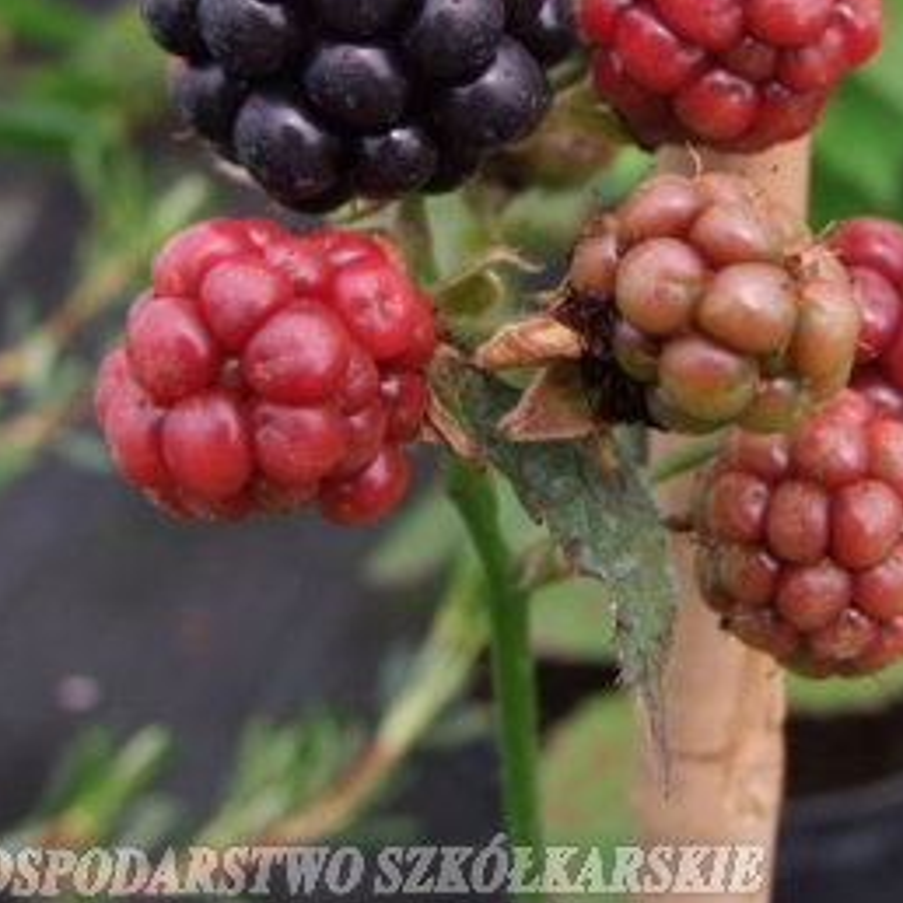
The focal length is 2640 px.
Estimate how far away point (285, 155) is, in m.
0.147
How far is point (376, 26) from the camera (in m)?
0.147
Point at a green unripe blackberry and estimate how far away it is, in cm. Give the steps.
Location: (708, 309)
Edges: (572, 267), (852, 351)
Apparent span = sqrt((852 - 572)**2 + (351 - 267)**2) = 292 px
Real span ~ 1.6 cm
Depth = focal length * real span / apparent span = 2640 * 1.6 / 292 = 14.5 cm
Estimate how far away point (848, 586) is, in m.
0.154
